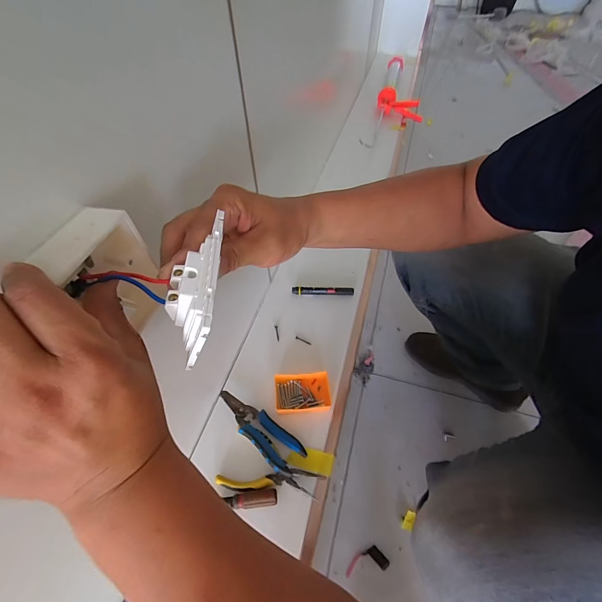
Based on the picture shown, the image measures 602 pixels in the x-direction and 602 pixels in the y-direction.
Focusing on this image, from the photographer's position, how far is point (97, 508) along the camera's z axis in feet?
0.551

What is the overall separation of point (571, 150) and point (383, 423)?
60.6 cm

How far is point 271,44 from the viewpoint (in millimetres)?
1349

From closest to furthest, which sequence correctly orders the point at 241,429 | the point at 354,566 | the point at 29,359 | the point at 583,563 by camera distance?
1. the point at 29,359
2. the point at 583,563
3. the point at 241,429
4. the point at 354,566

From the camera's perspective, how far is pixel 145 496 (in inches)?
6.79

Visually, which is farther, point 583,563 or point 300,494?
point 300,494

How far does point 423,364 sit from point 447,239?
1.553 ft

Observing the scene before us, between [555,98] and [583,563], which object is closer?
[583,563]

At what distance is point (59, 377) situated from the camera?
14.5cm

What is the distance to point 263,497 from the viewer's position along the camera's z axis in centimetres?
45.3

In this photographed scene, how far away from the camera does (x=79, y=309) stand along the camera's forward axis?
16.2cm

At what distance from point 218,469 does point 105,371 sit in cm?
39.0

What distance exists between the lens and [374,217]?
0.330 metres

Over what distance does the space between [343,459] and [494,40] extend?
6.127 feet

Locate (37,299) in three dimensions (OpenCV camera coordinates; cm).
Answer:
(-12.5, -0.1, 15.0)

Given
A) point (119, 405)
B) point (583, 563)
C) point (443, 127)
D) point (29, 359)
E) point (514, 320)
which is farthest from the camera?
point (443, 127)

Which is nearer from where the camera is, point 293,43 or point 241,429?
point 241,429

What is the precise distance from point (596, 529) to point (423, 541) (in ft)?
0.459

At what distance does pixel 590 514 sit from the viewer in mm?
269

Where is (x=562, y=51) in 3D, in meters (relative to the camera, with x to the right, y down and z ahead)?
(1.104, -1.054, 1.333)

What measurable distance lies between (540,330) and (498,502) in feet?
0.867

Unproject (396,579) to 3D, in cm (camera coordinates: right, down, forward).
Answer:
(16.2, 47.2, 53.6)

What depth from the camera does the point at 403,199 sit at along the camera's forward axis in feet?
1.089
